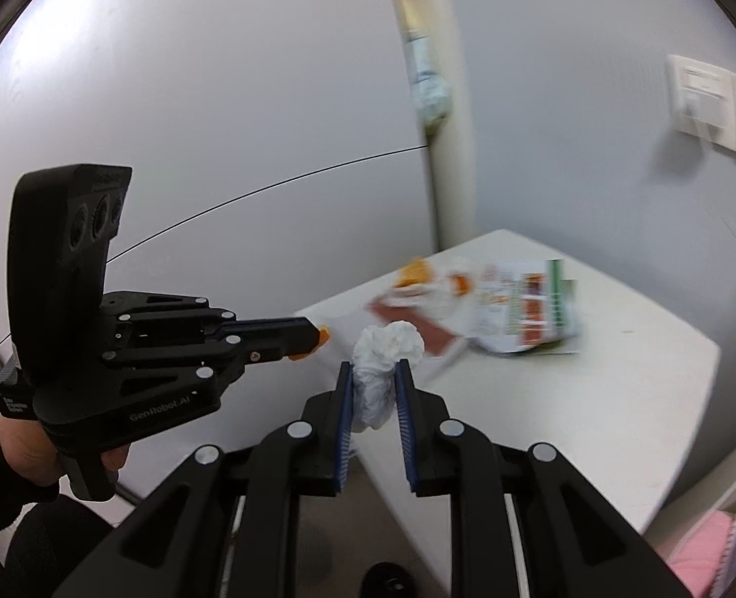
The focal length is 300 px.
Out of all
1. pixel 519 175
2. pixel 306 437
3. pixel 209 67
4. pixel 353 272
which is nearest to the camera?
pixel 306 437

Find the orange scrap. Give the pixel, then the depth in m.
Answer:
(322, 336), 0.163 m

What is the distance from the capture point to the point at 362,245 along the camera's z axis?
1.594 ft

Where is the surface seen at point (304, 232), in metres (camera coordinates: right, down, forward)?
(-0.094, -0.098, 0.432)

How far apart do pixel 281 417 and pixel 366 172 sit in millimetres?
493

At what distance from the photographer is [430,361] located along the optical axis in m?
0.25

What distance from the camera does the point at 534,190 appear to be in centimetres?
38.0

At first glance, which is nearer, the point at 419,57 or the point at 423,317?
the point at 423,317

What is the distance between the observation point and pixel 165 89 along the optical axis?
0.25m

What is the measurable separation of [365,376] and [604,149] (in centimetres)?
38.0

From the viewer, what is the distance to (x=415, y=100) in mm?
408

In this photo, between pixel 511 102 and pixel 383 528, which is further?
pixel 383 528

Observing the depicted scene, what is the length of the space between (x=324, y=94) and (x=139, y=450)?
29.37 inches

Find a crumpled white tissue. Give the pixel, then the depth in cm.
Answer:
(390, 343), 12.8 cm

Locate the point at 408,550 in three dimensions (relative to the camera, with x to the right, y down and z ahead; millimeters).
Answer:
(87, 553, 489)

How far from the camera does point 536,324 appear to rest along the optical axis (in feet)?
0.83

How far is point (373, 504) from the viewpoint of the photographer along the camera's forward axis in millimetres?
600

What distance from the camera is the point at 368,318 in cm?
31.4

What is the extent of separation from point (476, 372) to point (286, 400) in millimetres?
438
